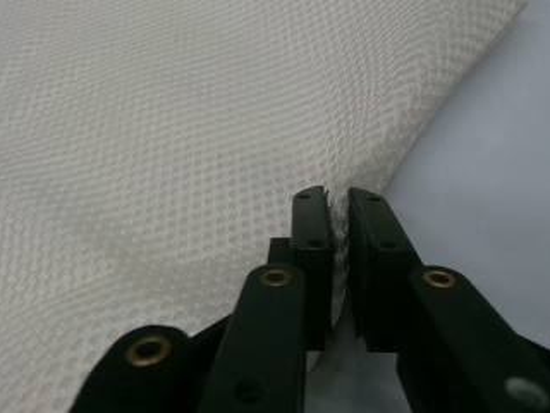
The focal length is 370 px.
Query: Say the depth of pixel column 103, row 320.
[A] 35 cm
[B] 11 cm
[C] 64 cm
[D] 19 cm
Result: [B]
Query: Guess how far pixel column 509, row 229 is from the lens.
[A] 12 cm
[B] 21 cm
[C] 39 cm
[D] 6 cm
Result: [A]
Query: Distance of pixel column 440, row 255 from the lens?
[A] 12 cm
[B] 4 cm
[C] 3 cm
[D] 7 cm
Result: [A]
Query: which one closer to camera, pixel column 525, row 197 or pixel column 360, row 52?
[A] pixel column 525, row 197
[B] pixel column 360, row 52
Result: [A]
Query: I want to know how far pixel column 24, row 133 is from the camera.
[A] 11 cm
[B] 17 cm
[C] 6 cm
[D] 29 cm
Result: [B]
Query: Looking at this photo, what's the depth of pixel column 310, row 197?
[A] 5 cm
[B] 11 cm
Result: [B]
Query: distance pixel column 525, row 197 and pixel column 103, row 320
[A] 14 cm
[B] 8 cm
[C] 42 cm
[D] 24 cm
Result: [A]
